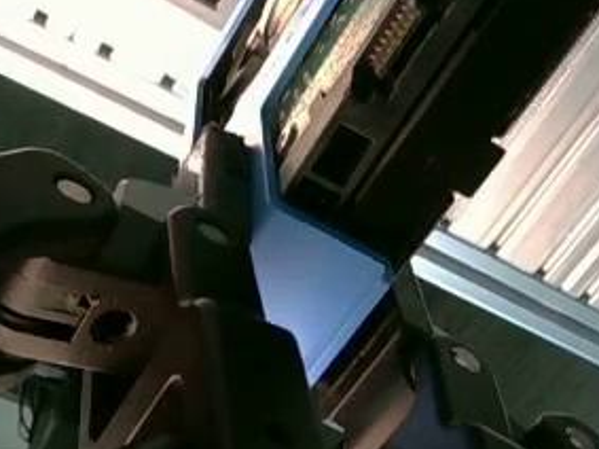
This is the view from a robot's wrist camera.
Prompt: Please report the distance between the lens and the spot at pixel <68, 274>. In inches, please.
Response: Estimated at 4.0 in.

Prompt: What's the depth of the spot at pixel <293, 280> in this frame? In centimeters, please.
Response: Depth: 13.6 cm.

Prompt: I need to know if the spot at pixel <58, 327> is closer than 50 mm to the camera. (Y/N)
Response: N

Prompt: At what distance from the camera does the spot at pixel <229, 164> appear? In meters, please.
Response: 0.145 m from the camera.

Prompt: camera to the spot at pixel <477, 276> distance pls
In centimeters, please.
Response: About 57.3 cm.

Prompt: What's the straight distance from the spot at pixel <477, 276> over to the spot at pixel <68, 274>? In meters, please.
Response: Approximately 0.494 m.

